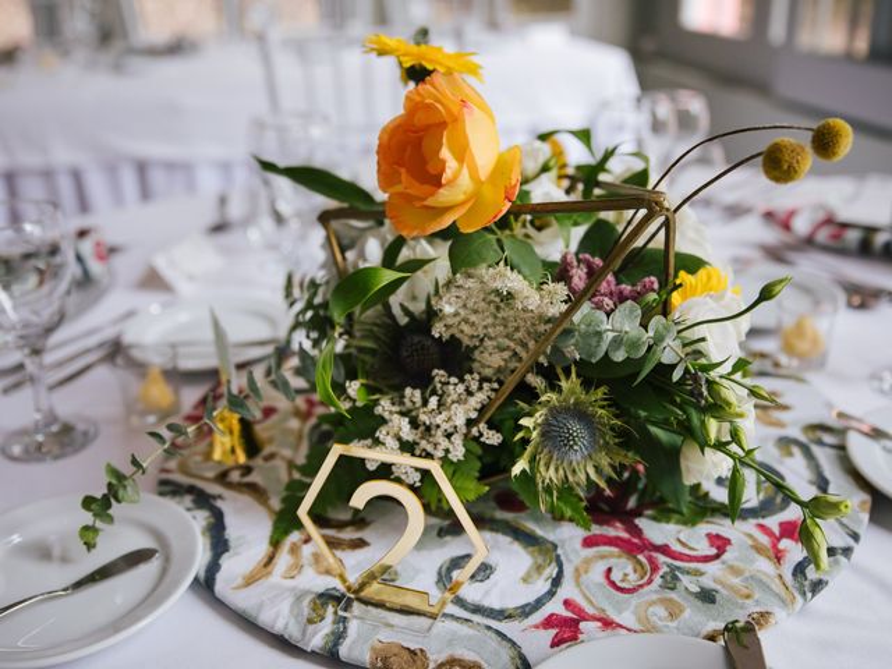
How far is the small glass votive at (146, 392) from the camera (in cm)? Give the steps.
Edges: (154, 348), (154, 426)
Real size ≈ 8.1 cm
Size in the image = 426 - 348 = 78 px
Focal length ≈ 790 px
Distance = focal length × real size / size in the image = 790 × 8.1 / 78 = 82.0 cm
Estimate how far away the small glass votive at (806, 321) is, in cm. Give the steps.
Edges: (805, 272), (805, 370)
Real size ≈ 10.9 cm
Size in the image = 370 - 272 = 98 px
Distance = focal length × real size / size in the image = 790 × 10.9 / 98 = 87.9 cm
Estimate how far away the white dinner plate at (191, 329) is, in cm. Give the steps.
Edges: (121, 338), (284, 329)
Real size ≈ 21.4 cm
Size in the image = √((284 - 121)² + (338 - 329)²) = 163 px
Distance = focal length × real size / size in the image = 790 × 21.4 / 163 = 103.7 cm
